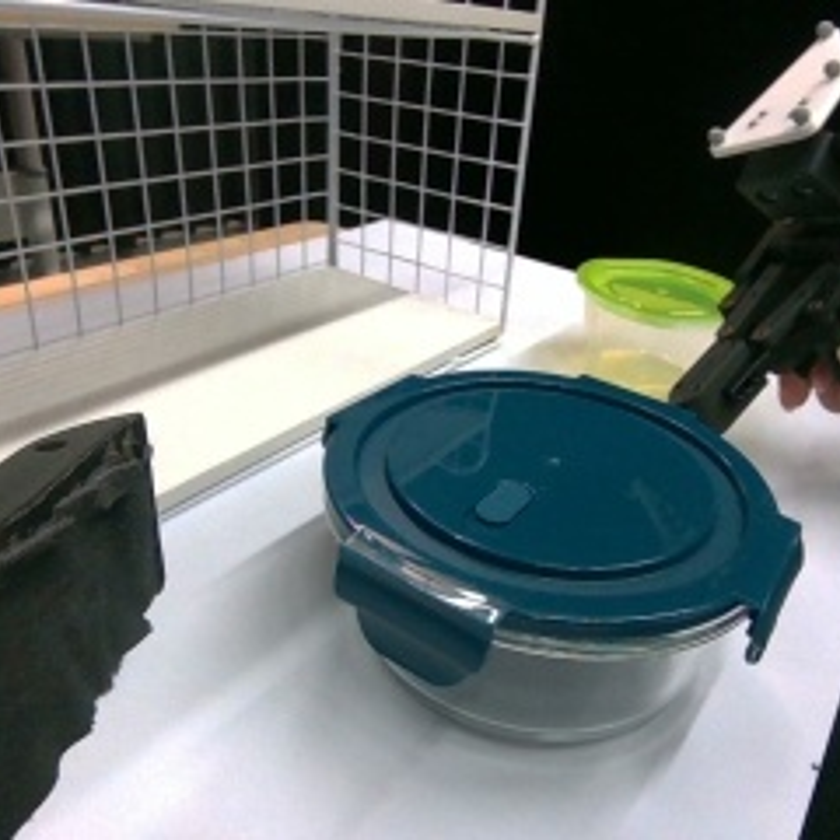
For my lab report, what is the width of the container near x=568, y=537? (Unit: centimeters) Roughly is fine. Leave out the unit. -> 14
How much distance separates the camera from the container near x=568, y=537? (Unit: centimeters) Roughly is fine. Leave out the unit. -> 23
